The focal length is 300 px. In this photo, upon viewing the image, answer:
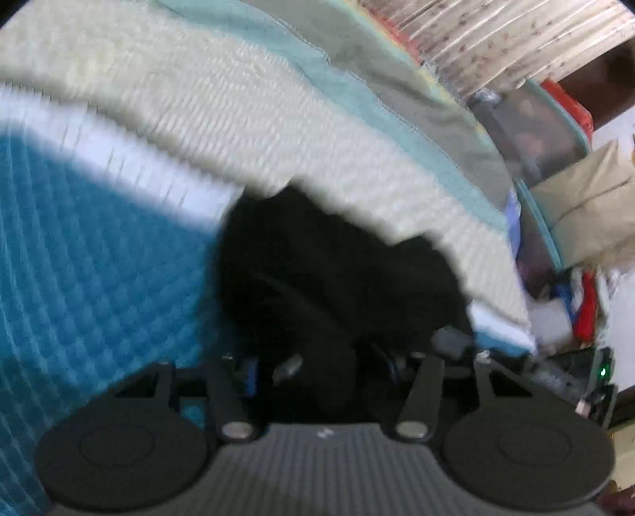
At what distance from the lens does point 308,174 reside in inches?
9.25

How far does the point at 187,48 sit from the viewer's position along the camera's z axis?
0.200m

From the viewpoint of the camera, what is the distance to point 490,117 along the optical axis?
0.988m

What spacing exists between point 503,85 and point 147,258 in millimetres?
1530

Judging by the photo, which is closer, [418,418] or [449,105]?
[418,418]

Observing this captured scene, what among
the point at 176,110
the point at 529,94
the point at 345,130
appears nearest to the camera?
the point at 176,110

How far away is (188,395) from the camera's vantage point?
0.082m

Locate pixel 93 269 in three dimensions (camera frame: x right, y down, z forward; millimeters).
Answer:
(-99, -1, 98)

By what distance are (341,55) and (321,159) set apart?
0.289 meters

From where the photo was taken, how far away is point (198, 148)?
167 millimetres

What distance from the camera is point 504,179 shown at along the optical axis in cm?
71.3

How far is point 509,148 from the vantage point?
2.980 feet

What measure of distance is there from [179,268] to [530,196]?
103.5 cm

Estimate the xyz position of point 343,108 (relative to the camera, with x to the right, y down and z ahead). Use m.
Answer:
(0.025, -0.216, 0.349)

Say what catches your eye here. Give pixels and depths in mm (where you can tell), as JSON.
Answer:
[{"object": "green light", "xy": [603, 372]}, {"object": "quilted bedspread", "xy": [99, 278], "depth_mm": 99}, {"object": "tan bag", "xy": [587, 214]}]

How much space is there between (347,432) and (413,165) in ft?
1.419

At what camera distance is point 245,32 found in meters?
0.292

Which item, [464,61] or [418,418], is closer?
[418,418]
